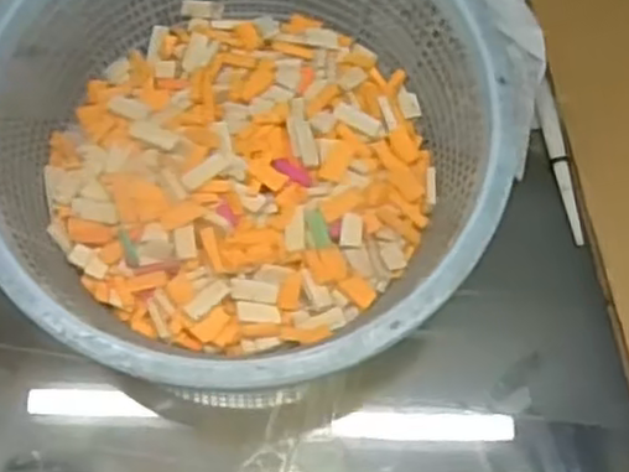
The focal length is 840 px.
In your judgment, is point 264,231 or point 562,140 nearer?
point 264,231

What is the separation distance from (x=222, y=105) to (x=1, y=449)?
0.32 m

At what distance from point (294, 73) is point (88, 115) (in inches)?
4.75

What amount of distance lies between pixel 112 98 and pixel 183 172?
0.07 m

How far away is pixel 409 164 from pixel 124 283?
166mm

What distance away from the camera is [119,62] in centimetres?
48.9

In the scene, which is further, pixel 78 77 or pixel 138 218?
pixel 78 77

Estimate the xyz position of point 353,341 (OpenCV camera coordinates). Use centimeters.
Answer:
(1.6, 4.4, 36.3)

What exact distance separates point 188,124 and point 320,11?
10.5cm

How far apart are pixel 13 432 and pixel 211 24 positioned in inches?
13.39

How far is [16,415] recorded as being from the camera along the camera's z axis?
0.63 metres

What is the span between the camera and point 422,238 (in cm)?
44.6

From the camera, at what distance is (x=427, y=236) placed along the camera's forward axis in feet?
1.46

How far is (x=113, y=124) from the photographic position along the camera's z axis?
0.47 m

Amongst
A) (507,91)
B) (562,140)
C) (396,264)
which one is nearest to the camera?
(507,91)

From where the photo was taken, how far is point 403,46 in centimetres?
46.9

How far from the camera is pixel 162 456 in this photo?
2.078 ft

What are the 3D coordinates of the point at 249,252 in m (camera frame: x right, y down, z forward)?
(-0.033, 0.008, 0.427)

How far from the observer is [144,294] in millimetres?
437

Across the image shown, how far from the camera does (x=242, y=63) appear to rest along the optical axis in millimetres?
487

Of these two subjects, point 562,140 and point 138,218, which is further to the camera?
point 562,140

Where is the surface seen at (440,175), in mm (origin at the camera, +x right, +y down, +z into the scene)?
(67, -33, 456)

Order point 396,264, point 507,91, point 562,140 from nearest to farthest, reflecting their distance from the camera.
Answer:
point 507,91
point 396,264
point 562,140
